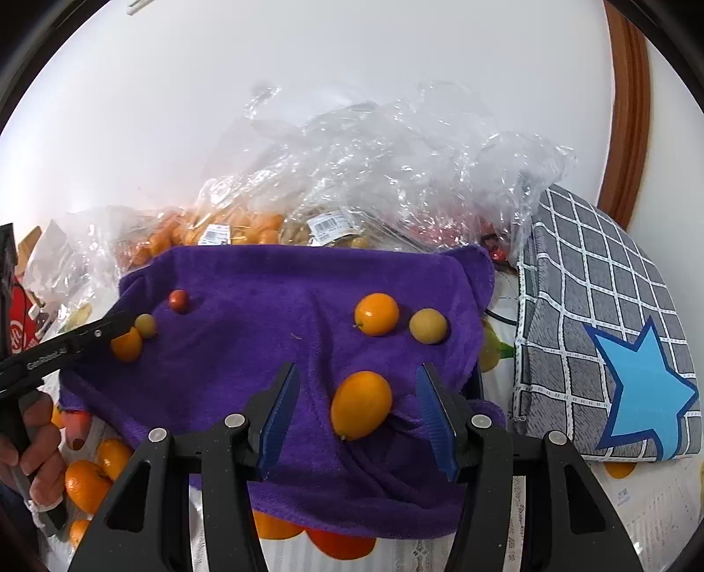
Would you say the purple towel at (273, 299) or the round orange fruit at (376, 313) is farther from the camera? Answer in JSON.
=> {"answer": "purple towel"}
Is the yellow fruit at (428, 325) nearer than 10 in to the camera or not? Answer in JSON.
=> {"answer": true}
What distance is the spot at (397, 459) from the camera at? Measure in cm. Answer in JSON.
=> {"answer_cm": 12.7}
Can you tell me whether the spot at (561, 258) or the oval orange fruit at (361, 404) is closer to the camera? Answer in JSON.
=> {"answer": "oval orange fruit at (361, 404)"}
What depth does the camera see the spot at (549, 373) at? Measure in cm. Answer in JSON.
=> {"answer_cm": 14.4}
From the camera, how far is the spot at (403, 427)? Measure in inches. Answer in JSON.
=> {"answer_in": 5.5}
